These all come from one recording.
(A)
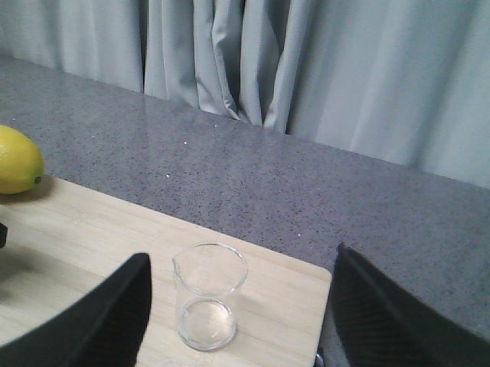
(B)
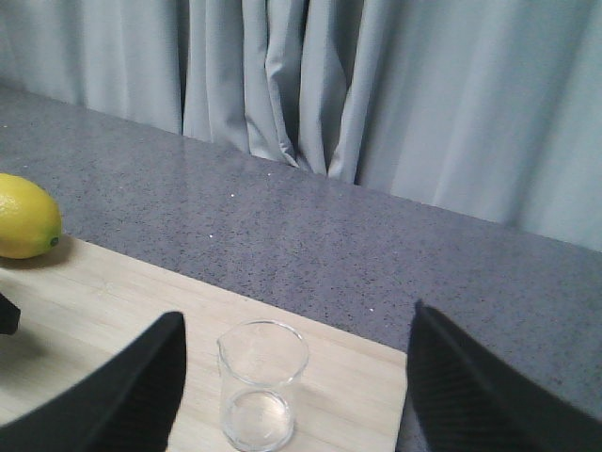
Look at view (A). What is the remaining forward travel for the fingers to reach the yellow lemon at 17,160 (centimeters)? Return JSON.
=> {"result_cm": 24.2}
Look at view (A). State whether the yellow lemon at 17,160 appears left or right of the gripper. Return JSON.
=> {"result": "left"}
